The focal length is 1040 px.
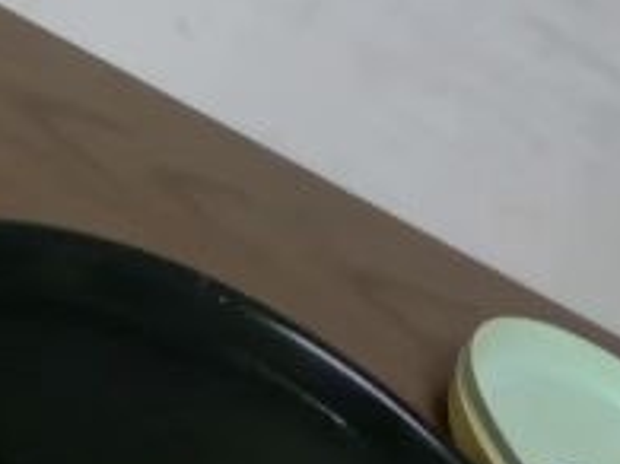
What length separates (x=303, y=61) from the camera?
2.035ft

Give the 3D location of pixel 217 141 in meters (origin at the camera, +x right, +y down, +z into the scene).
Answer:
(-0.056, -0.054, 0.616)

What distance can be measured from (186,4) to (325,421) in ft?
0.892

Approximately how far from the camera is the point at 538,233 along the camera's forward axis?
695 millimetres

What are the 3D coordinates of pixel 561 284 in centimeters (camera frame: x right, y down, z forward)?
(15.2, 3.1, 71.7)

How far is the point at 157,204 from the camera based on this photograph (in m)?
0.518

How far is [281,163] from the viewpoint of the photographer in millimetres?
643

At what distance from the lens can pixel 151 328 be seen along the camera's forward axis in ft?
1.356

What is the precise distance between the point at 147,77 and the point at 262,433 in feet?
0.913

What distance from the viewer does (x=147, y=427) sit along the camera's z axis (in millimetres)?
375

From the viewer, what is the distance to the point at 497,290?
2.222 feet

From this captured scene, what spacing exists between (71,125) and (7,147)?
5.9 centimetres

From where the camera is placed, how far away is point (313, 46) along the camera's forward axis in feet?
2.020

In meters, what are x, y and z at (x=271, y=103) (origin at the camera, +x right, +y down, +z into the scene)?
(-0.025, -0.078, 0.634)

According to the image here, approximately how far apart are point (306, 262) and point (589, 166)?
207 millimetres

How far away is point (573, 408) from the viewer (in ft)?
1.869
